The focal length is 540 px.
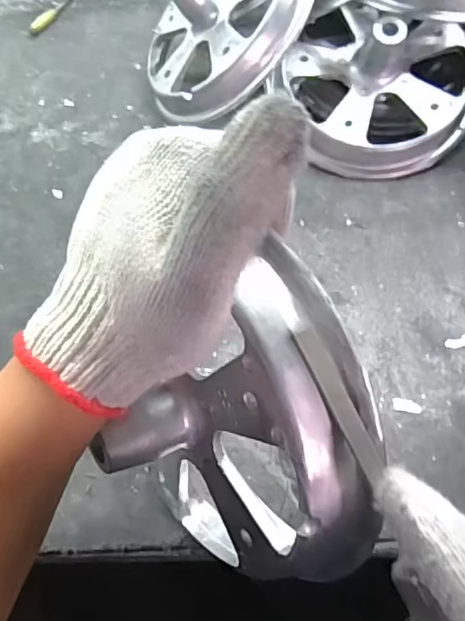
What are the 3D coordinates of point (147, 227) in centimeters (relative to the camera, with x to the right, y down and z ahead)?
(-3.1, -3.0, 19.3)

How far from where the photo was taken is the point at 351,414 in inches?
8.38

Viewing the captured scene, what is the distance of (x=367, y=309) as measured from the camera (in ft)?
1.538

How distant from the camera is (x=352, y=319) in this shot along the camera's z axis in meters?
0.462

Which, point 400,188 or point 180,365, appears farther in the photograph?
point 400,188

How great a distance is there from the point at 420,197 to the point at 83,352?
431 mm

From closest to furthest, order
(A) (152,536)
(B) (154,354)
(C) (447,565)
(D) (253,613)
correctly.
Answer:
(C) (447,565) < (B) (154,354) < (A) (152,536) < (D) (253,613)

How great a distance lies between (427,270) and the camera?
49.2cm

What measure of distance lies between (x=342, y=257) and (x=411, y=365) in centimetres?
11.9

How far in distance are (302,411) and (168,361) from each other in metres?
0.056

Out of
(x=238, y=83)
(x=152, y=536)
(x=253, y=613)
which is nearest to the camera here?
(x=152, y=536)

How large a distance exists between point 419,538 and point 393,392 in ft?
0.810

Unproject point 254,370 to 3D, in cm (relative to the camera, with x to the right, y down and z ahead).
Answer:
(0.8, 2.5, 22.0)

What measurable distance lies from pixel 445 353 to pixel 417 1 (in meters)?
0.346

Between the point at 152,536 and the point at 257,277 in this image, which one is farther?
the point at 152,536

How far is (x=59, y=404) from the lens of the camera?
8.55 inches

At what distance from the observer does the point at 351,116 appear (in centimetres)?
54.7

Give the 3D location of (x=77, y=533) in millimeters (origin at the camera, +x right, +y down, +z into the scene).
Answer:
(-106, 153, 359)

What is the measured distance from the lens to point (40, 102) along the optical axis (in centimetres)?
63.4

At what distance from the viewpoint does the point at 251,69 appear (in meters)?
0.528

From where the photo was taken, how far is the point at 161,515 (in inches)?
14.48

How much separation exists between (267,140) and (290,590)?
417mm

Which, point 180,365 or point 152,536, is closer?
point 180,365
